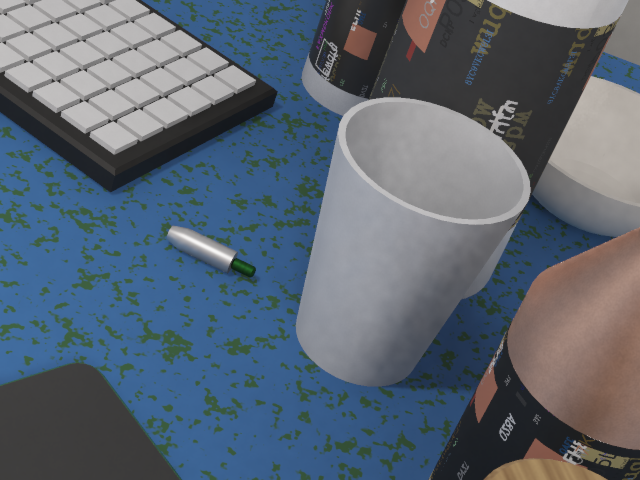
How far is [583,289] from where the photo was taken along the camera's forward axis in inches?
16.17

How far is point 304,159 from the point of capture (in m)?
0.680

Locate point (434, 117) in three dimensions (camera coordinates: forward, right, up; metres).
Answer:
(0.554, 0.049, 0.052)

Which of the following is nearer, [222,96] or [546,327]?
[546,327]

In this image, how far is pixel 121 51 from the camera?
679mm

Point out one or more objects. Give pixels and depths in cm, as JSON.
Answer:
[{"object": "plug", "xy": [208, 251], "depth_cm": 58.7}, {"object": "bowl", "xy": [598, 162], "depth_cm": 75.1}]

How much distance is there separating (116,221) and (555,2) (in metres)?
0.220

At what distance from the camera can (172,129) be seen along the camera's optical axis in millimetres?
642

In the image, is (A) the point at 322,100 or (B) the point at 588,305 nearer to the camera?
(B) the point at 588,305

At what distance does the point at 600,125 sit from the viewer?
754mm

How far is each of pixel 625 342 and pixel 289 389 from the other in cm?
18.5

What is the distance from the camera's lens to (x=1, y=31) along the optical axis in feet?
2.158

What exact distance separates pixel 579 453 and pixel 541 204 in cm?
30.0

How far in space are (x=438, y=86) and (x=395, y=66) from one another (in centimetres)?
2.8

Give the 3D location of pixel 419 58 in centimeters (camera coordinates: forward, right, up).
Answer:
(55.8, 4.3, 7.8)

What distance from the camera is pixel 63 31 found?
67.4 centimetres

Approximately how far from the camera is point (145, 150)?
62.2cm
